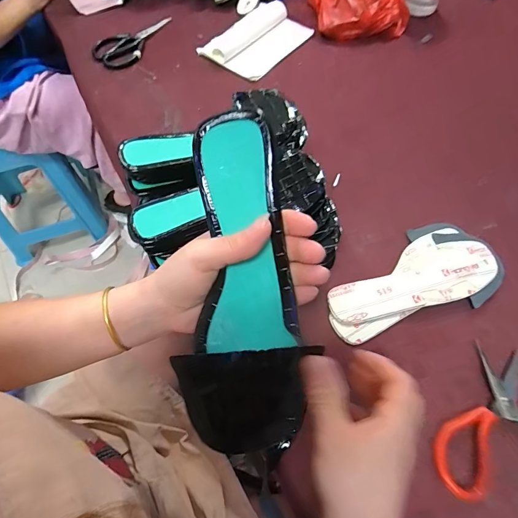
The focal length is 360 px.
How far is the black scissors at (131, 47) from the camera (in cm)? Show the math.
Edge pixels: (92, 48), (169, 23)
Real span across the line of sight ≈ 17.5 cm
Span in the image = √((169 − 92)² + (48 − 23)²) = 81 px
Depth = focal length × real span / span in the image = 360 × 17.5 / 81 = 77.8 cm
